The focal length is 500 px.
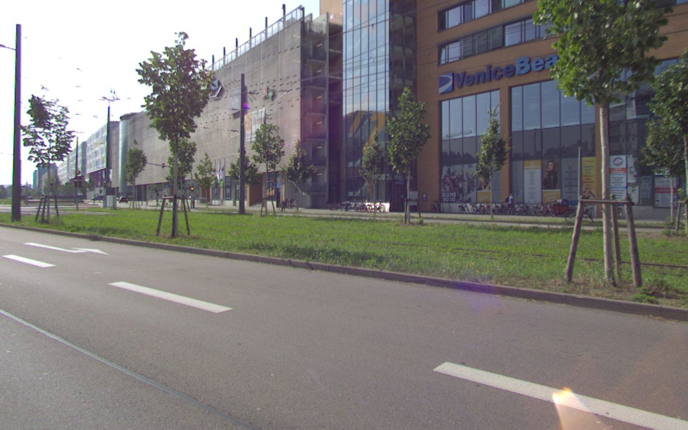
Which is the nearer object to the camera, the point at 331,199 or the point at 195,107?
the point at 195,107

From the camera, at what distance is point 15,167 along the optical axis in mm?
23797

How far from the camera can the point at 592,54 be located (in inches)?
264

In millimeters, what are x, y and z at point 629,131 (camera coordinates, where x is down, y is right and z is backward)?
(-5663, 19832, -34863)

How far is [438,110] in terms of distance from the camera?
47.2 meters

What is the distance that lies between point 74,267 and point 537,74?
3775 cm

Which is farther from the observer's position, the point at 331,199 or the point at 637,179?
the point at 331,199

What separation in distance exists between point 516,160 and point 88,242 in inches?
1355

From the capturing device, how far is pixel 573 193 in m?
37.9

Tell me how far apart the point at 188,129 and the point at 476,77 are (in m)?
33.7

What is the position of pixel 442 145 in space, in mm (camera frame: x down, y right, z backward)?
(-6448, 9357, -47105)

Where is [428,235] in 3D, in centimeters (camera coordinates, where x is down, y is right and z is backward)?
(74, 328, -1948)

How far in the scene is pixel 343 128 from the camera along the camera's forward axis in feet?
198

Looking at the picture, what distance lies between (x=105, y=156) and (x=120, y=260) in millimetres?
49723

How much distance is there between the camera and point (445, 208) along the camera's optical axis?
47.6m

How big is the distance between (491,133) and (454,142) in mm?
13342

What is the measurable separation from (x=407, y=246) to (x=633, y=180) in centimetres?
2688

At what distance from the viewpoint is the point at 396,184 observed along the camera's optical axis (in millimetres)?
48356

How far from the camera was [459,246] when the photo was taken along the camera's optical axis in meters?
15.1

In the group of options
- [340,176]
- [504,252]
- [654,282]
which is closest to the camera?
[654,282]

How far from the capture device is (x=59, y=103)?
2253cm

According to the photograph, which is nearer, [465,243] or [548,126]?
[465,243]

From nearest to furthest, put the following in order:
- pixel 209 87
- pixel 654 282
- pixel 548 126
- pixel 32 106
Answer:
1. pixel 654 282
2. pixel 209 87
3. pixel 32 106
4. pixel 548 126
